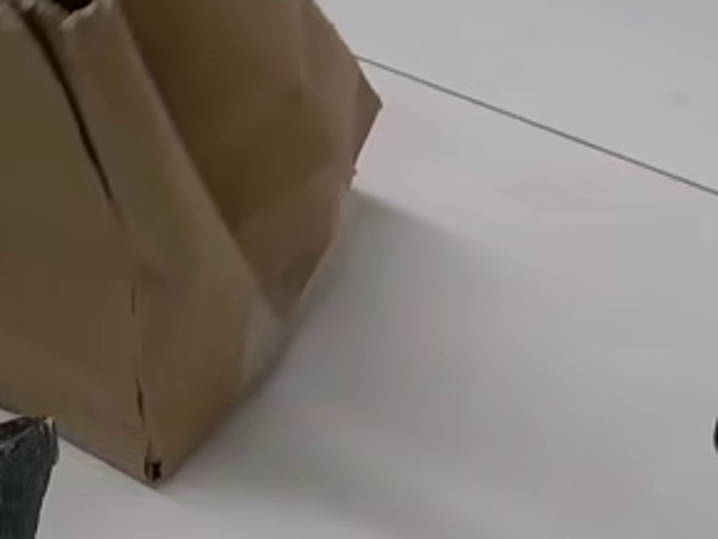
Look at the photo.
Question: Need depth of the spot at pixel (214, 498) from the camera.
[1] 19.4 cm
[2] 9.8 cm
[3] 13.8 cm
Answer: [1] 19.4 cm

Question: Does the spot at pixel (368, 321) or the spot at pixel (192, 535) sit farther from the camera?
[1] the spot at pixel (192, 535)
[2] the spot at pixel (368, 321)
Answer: [2] the spot at pixel (368, 321)

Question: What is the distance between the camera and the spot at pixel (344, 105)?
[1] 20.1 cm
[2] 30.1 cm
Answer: [1] 20.1 cm

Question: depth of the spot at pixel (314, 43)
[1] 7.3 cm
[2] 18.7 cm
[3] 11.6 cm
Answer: [2] 18.7 cm

